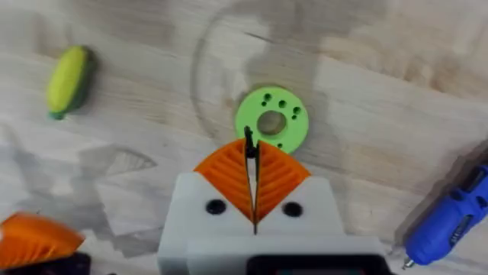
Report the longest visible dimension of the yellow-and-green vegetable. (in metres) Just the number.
0.093
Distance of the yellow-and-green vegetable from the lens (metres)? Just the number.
0.313
